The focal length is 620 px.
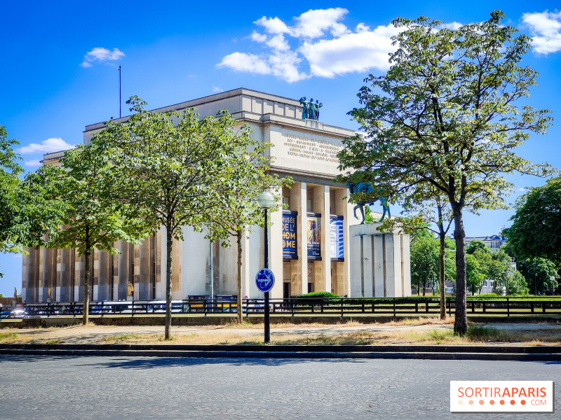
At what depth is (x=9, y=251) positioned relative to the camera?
3119 cm

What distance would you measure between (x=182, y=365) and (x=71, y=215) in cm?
1929

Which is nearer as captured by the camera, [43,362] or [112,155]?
[43,362]

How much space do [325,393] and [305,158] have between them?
54.6 meters

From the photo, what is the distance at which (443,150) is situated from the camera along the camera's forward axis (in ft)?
73.0

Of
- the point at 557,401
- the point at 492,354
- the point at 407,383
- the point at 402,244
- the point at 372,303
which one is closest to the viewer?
the point at 557,401

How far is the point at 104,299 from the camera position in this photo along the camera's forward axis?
70.5 metres

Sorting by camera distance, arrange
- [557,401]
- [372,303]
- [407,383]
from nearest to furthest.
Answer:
1. [557,401]
2. [407,383]
3. [372,303]

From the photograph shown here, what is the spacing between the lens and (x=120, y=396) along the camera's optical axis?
36.1 ft

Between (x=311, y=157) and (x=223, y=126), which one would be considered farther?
(x=311, y=157)

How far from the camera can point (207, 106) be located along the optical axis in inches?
2682

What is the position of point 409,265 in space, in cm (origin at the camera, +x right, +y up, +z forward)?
(1032, -447, 4947)

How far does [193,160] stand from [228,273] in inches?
1565

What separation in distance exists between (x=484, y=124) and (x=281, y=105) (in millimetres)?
52268

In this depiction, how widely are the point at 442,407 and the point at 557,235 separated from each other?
41.8 meters

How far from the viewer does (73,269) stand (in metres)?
75.6

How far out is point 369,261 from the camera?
46469 millimetres

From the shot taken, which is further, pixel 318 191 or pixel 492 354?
pixel 318 191

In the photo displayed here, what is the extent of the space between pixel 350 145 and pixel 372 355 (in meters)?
8.67

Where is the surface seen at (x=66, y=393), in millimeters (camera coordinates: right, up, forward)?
(-3964, -3406, 11414)

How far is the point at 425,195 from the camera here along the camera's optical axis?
84.5 feet

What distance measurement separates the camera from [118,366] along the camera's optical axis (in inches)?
640

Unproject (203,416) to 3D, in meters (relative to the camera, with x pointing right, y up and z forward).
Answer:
(-1.13, -3.03, 9.03)
